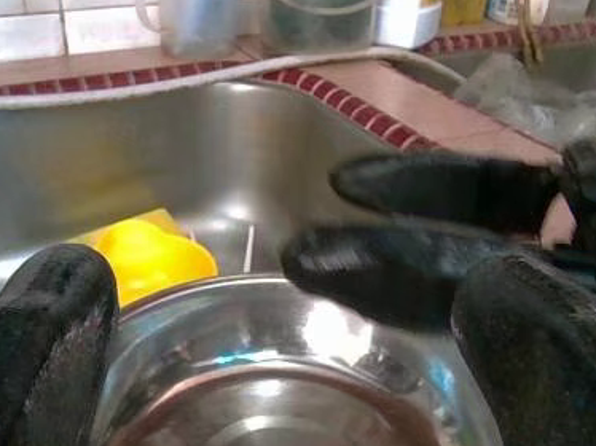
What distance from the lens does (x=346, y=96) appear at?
502 millimetres

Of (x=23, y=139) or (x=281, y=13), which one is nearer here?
(x=23, y=139)

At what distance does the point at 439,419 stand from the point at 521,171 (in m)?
0.09

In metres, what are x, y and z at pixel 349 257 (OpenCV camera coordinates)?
(0.014, 0.009, 0.174)

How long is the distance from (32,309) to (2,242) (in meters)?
0.47

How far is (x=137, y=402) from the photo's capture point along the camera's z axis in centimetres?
20.4

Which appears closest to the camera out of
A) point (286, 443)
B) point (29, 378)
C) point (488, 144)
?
point (29, 378)

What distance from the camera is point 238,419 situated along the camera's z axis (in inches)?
8.44

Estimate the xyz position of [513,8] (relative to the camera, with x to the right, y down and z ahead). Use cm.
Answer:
(23.4, -23.4, 72.1)

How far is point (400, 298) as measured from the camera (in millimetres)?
174

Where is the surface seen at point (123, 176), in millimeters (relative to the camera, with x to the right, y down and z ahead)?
(-147, -40, 528)

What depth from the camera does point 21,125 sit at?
1.534 feet

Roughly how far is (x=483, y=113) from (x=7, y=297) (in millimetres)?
451

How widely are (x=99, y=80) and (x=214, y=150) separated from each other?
11.3 cm

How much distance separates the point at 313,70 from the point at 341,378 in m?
0.36

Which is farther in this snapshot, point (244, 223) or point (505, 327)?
point (244, 223)

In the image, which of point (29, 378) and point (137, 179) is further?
point (137, 179)

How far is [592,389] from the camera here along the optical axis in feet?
0.23

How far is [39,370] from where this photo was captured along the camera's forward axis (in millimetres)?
66

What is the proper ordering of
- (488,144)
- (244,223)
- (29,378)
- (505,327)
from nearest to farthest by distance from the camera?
1. (29,378)
2. (505,327)
3. (488,144)
4. (244,223)

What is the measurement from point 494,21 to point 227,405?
646 mm

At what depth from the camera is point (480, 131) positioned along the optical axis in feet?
1.49

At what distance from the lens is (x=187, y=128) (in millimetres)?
536
